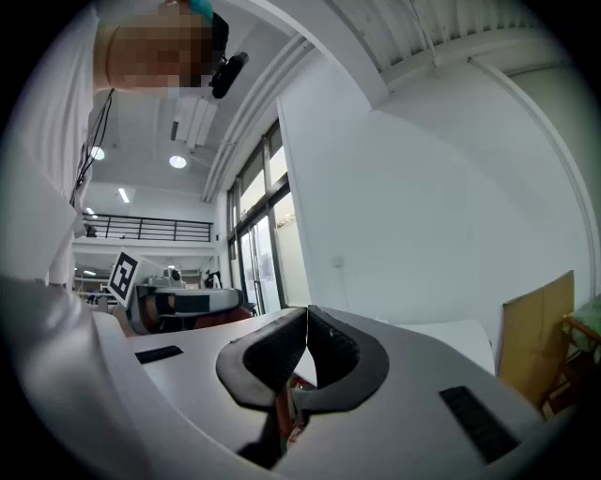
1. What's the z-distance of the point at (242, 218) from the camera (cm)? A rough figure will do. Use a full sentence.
Relative to the camera, the point at (242, 218) sits at a depth of 319 cm.
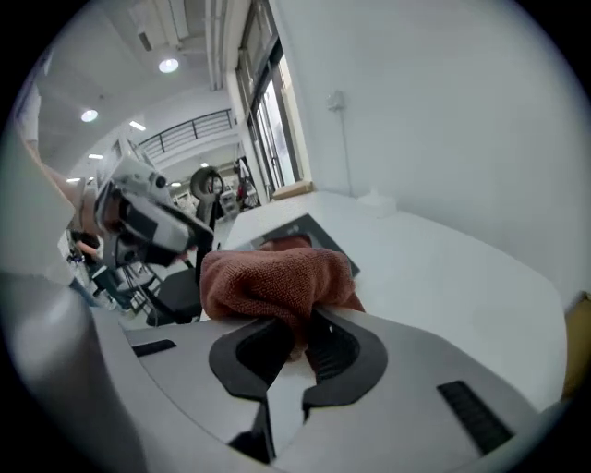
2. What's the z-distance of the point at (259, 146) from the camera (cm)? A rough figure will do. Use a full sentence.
Relative to the camera, the point at (259, 146) sits at a depth of 295 cm.
